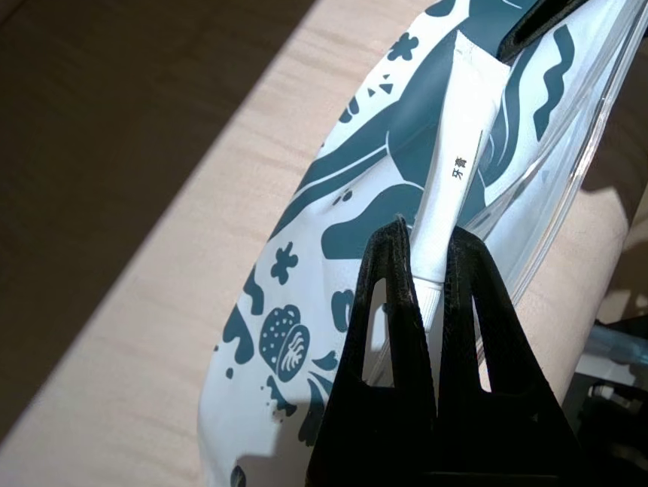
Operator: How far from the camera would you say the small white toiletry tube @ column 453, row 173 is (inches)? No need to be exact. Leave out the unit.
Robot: 5
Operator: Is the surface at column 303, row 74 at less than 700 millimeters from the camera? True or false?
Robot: True
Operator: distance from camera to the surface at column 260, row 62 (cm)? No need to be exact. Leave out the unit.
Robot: 28
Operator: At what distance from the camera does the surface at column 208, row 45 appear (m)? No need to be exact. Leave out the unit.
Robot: 0.28
